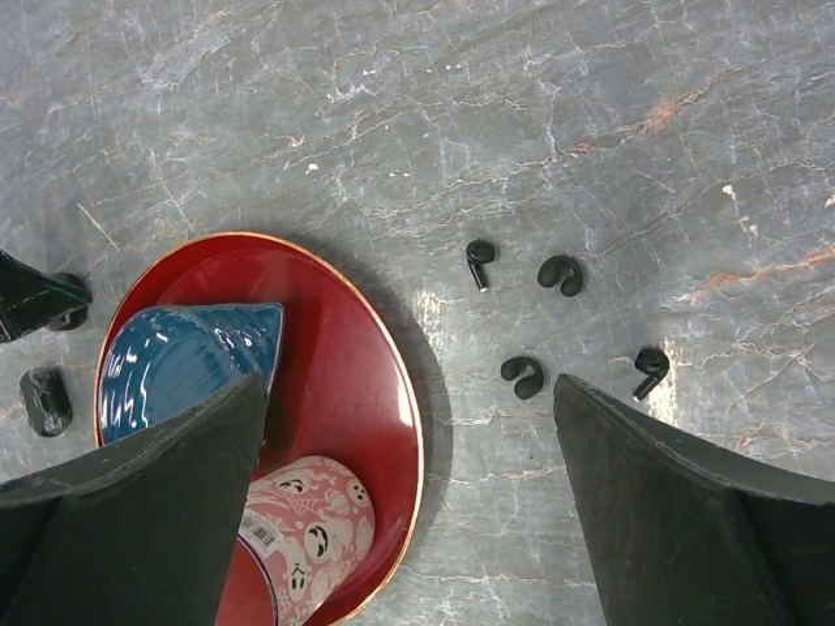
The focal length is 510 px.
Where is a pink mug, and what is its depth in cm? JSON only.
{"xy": [308, 514], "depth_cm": 29.9}
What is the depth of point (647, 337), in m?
0.29
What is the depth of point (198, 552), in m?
0.10
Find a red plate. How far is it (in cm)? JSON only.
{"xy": [346, 407], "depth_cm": 36.6}
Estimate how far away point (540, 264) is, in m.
0.32
